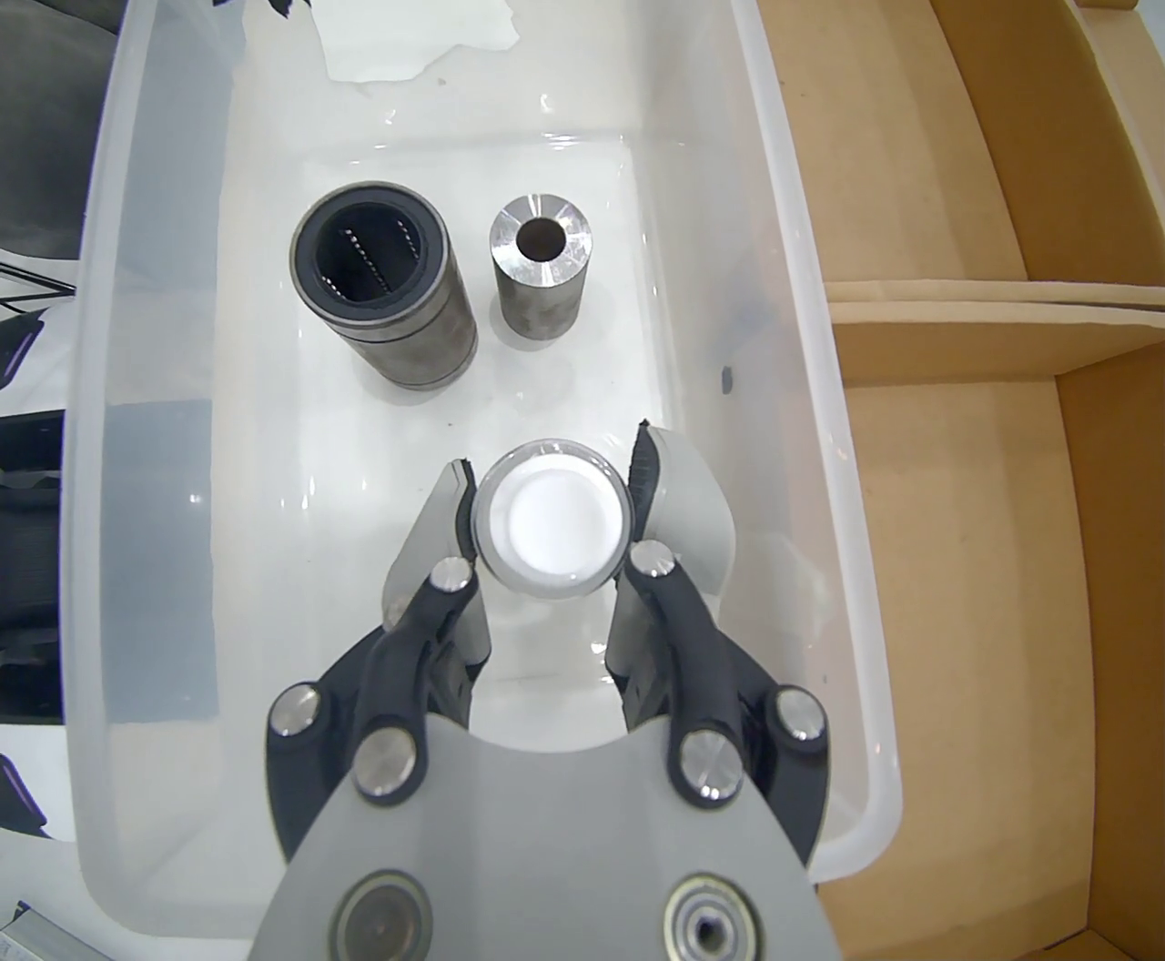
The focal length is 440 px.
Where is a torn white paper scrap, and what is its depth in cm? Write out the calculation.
Position in the image: (413, 35)
Edge pixels: (321, 41), (516, 41)
Size in pixels = 516 - 321 = 195 px
Real size: about 7.8 cm
Depth = focal length * real size / size in pixels = 440 * 7.8 / 195 = 17.6 cm
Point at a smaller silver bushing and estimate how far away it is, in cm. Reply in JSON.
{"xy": [539, 268], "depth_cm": 15.9}
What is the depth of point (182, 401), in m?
0.145
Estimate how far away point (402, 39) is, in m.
0.165
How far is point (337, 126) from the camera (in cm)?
20.1
